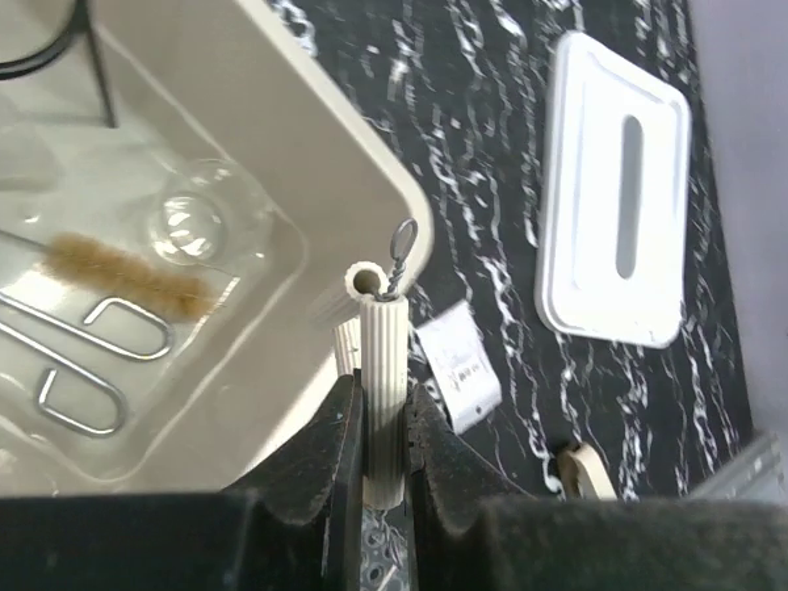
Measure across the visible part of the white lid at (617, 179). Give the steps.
Real size: about 28.9 cm
Edges: (606, 338), (626, 60)
Size in pixels = sqrt((626 - 606)^2 + (338 - 60)^2) = 279 px
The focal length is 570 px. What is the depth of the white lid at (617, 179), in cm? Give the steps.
Depth = focal length * real size / size in pixels = 570 * 28.9 / 279 = 59.0 cm
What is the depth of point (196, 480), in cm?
25.2
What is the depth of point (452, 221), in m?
0.471
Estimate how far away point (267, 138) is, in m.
0.287
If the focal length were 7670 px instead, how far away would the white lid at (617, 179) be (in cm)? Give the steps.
Depth = focal length * real size / size in pixels = 7670 * 28.9 / 279 = 794.5 cm
